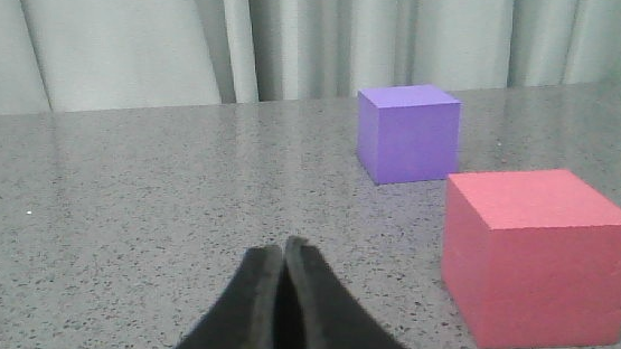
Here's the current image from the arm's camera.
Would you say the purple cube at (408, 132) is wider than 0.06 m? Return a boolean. True
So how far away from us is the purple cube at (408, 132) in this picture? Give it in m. I'd say 0.399 m.
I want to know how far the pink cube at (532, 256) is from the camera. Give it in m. Somewhere near 0.223 m.
